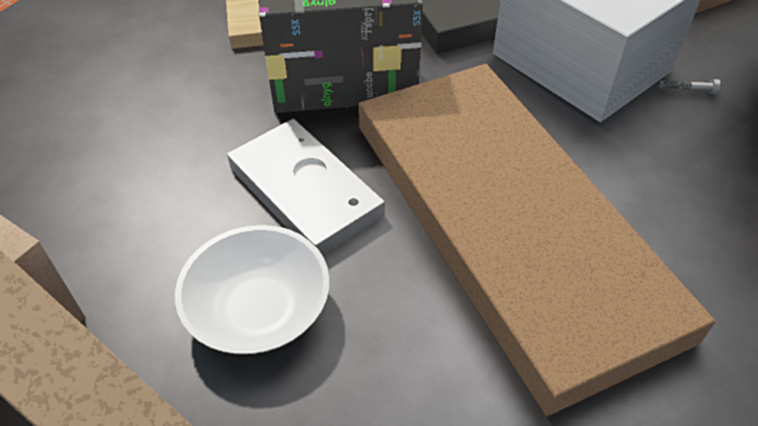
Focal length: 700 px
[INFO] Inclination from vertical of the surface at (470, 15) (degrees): 90
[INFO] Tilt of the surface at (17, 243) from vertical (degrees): 90
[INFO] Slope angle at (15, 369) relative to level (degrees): 32
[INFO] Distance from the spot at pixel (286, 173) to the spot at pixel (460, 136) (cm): 11
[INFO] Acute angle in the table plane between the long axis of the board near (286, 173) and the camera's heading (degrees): 39
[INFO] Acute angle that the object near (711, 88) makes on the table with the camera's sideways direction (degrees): 5
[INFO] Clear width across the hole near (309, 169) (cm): 2
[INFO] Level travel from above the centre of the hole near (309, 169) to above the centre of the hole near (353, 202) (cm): 4
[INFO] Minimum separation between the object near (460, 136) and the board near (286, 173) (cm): 2
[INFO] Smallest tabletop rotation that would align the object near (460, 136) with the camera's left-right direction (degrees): 65
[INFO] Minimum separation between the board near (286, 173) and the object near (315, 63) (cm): 2
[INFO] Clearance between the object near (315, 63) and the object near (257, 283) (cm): 12
